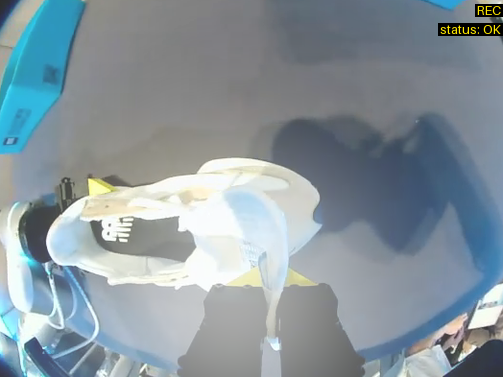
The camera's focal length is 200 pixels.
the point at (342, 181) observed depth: 0.194 m
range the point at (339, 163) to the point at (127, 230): 0.243 m
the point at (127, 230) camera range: 0.195 m
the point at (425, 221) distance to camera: 0.183 m
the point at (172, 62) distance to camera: 0.199 m
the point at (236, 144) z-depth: 0.203 m
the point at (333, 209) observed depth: 0.199 m
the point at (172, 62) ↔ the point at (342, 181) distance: 0.243 m
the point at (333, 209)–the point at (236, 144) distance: 0.122 m
